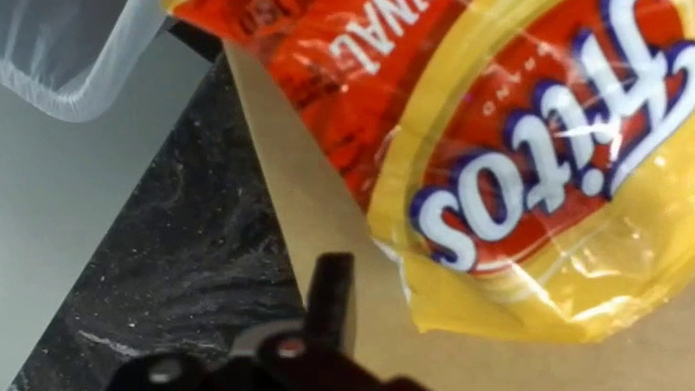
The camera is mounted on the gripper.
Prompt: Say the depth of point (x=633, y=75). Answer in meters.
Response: The camera is 0.157 m from point (x=633, y=75).

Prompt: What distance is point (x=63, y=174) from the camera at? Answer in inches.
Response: I'd estimate 32.2 in.

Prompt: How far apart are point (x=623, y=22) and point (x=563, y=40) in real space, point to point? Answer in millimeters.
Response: It's about 14 mm.

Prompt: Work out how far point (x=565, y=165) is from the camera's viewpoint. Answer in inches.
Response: Around 6.2 in.

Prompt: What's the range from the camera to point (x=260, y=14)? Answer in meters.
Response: Depth: 0.160 m.

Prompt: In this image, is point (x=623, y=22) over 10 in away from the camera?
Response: no

